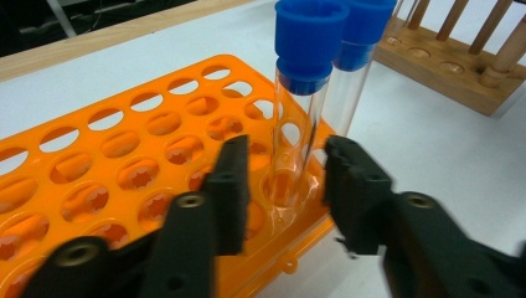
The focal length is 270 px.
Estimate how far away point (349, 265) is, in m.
0.138
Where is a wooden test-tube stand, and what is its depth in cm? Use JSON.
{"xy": [445, 65], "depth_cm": 23.2}
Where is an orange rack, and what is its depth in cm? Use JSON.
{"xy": [97, 168], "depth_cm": 11.8}
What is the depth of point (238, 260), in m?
0.089
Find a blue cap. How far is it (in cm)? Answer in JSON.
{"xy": [309, 19], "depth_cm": 5.5}
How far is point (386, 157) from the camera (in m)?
0.184
